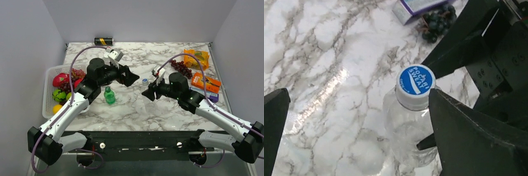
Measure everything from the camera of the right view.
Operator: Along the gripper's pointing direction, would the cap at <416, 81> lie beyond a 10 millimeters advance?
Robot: yes
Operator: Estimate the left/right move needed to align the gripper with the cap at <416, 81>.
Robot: right 42 millimeters
